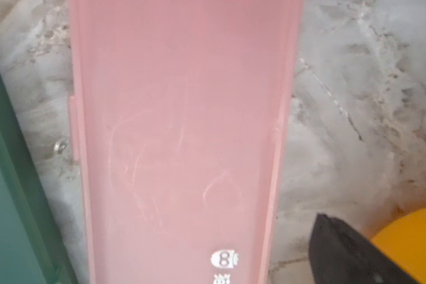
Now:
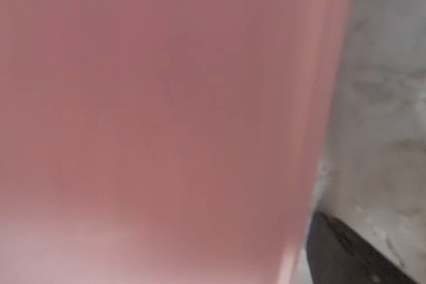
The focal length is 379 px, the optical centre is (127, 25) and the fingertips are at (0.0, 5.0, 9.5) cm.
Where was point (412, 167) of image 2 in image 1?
[360, 64]
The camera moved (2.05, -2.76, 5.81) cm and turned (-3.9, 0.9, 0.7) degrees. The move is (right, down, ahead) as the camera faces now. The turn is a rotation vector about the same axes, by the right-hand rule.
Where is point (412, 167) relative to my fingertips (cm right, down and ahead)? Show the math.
Same point in image 1: (360, 64)
Lens distortion: small
Without the rotation = (360, 64) rotated by (3.9, -0.9, -0.7) degrees = (351, 35)
Parallax in y = 35 - 167 = -132 px
Pixels from centre = 35 - 25 = 10 px
Depth = (focal length · move down - pixels from centre · move ahead) / parallax = (379 · (-2.76) - 10 · 5.81) / (-132) = (-1046.04 - 58.1) / (-132) = -1104.14 / (-132) = 8.4 cm
Right of the camera ≈ 6.3 cm
Down from the camera ≈ 2.9 cm
From the fingertips = (right, down, depth) - fingertips = (6.3, 2.9, 8.4) - (0.0, 5.0, 9.5) = (6.3, -2.1, -1.1) cm
Between the fingers? no
